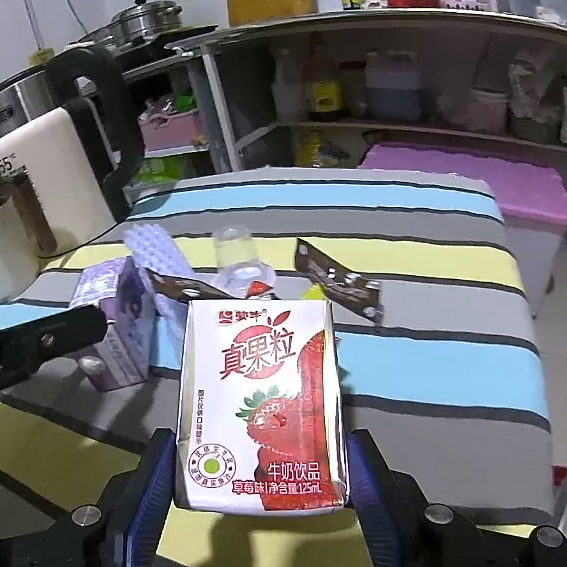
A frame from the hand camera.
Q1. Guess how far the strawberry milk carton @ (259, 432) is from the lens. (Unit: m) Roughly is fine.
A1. 0.12 meters

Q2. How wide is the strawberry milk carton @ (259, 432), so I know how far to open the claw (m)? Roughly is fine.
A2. 0.05 meters

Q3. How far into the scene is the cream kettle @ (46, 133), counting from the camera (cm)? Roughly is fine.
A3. 33 centimeters

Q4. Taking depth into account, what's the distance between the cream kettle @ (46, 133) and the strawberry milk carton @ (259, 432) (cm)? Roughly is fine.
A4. 39 centimeters

